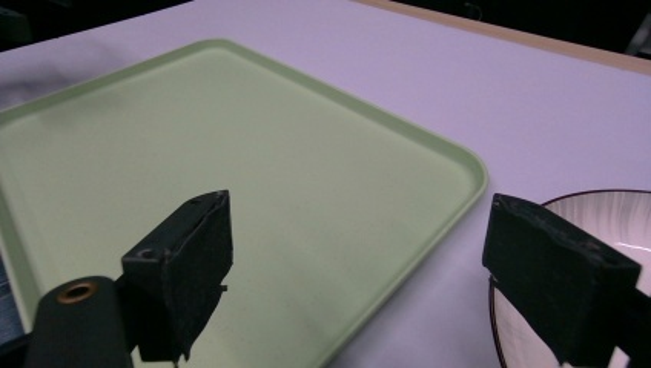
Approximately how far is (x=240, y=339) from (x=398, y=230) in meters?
0.109

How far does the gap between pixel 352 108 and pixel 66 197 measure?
240 mm

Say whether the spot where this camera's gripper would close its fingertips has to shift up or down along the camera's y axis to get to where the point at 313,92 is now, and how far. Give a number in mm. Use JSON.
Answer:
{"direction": "up", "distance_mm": 95}

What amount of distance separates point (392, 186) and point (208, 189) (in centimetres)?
13.5

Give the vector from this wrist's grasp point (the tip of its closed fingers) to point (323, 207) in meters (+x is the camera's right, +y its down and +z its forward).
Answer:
(-0.010, 0.010, 0.113)

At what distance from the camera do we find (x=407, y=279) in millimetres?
187

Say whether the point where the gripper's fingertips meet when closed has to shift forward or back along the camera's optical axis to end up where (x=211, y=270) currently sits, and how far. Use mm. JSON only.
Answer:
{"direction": "back", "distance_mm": 32}

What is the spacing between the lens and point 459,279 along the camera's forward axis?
7.28 inches

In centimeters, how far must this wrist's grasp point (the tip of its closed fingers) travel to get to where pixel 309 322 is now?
9.1

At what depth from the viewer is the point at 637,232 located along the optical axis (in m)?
0.183

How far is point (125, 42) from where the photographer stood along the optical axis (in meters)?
0.455

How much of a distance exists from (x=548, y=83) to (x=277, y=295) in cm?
31.0

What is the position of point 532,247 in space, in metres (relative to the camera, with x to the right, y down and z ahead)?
(0.048, 0.015, 0.078)

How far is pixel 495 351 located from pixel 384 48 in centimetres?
33.2

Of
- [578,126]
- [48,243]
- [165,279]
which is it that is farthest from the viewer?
[578,126]

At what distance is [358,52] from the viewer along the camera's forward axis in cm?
38.6

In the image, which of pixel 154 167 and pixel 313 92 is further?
pixel 313 92

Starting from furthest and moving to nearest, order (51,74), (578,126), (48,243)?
(51,74) → (578,126) → (48,243)

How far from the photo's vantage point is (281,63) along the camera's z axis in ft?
1.148

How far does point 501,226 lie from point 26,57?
23.15 inches

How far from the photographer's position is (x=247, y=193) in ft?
0.790

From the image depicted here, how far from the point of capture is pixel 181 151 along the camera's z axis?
0.927 ft

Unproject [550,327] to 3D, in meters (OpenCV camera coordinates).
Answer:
(0.050, 0.032, 0.073)

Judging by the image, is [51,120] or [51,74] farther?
[51,74]

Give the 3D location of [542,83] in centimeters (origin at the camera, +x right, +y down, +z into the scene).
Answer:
(20.5, -9.4, 31.1)

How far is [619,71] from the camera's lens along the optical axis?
1.035 feet
